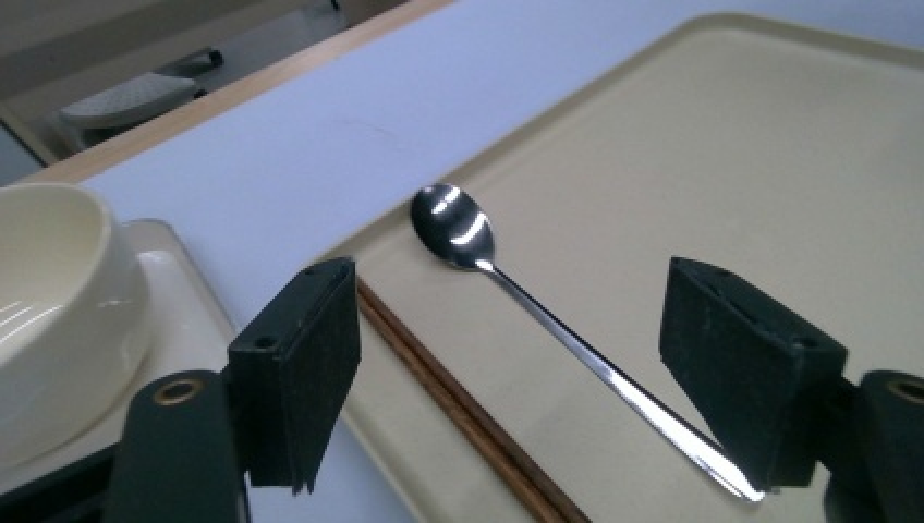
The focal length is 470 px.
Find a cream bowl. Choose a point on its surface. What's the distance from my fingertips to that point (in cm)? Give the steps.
Where the fingertips would meet: at (503, 292), depth ≈ 11.4 cm
Cream bowl: at (75, 295), depth ≈ 15.5 cm
Ahead = object depth − fingertip depth = 15.5 − 11.4 = 4.1 cm
Right of the fingertips ≈ -13.8 cm
Down from the fingertips ≈ 0.4 cm
Straight-line distance = √(ahead² + right² + down²) = √(4.1² + (-13.8)² + 0.4²) = 14.4 cm
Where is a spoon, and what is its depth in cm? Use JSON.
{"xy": [450, 223], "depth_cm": 22.7}
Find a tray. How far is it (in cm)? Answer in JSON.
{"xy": [728, 157], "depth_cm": 25.6}
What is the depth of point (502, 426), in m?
0.174
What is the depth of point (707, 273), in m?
0.091
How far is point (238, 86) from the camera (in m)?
0.445
